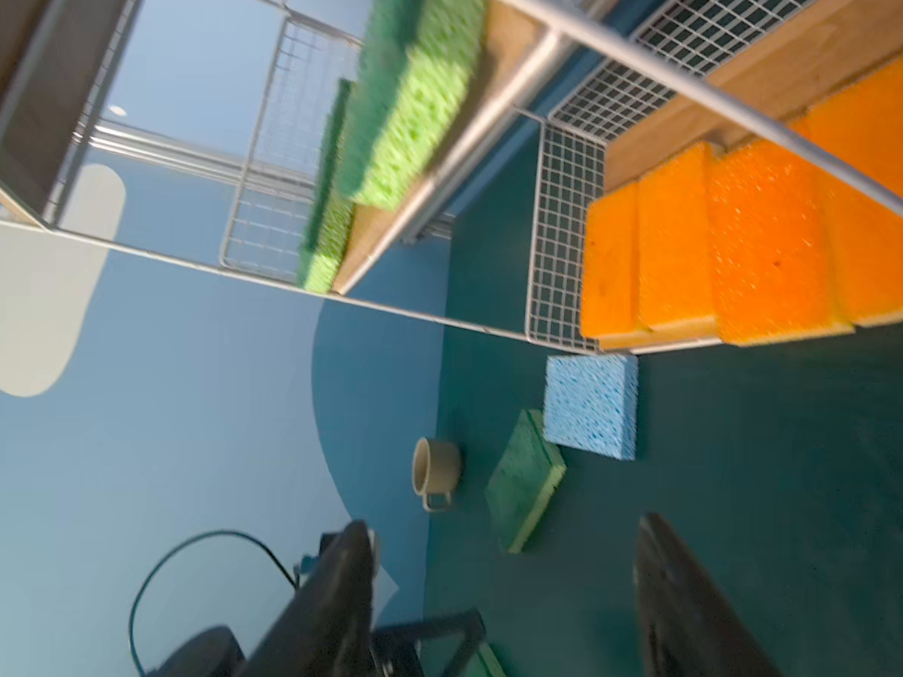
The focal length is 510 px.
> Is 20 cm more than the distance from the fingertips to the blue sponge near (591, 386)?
no
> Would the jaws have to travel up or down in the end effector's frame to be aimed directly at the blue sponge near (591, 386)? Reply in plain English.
To aim directly at the blue sponge near (591, 386), the end effector must shift, in its own frame, down.
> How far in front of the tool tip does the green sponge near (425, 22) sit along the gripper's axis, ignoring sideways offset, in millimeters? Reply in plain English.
In the pointing direction, the distance still to close between the jaws and the green sponge near (425, 22) is 60 mm.
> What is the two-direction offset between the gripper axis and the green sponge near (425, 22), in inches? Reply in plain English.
To line the gripper up with the green sponge near (425, 22) in its own frame, it should move 0.6 in left and 3.3 in up.
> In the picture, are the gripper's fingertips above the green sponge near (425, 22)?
No.
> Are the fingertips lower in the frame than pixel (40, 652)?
No.
